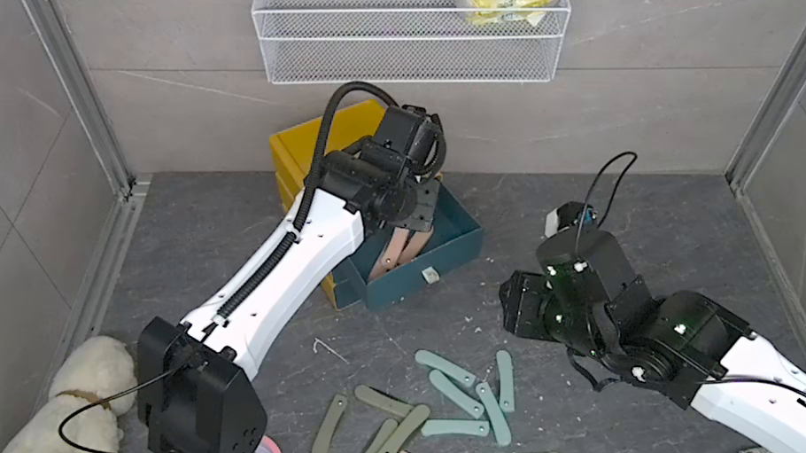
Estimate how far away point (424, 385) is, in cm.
96.0
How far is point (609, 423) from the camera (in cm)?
91.8
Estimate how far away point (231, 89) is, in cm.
111.9
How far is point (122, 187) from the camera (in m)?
1.255
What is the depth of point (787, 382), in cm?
47.3
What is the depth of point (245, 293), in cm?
52.7
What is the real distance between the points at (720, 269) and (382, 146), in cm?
73.0
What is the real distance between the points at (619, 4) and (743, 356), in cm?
68.0
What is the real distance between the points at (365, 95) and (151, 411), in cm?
38.8
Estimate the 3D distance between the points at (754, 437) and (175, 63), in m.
0.961
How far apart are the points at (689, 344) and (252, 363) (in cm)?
34.5
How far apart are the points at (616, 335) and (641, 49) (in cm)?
68.1
